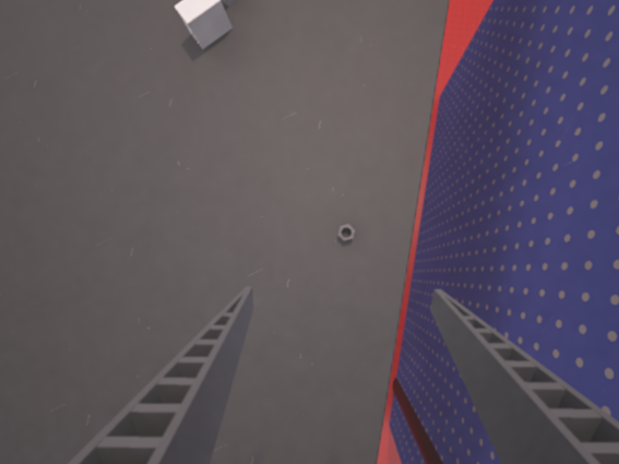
distance from camera to the nut at x=346, y=227? Tell me briefly.
Estimated at 37.0 cm.
how far the block at x=204, y=15 from the point at x=406, y=244
Tell me briefly.
Around 39.7 cm, point to point.
Find the depth of the point at x=180, y=320. Tell me briefly.
About 38.5 cm from the camera.
Where along the depth axis is the block at x=204, y=15, counting from the camera? Tell me briefly.
About 39.8 cm.
Let me know the depth of the point at x=423, y=206. Answer in a sentence.
It's about 111.5 cm away.
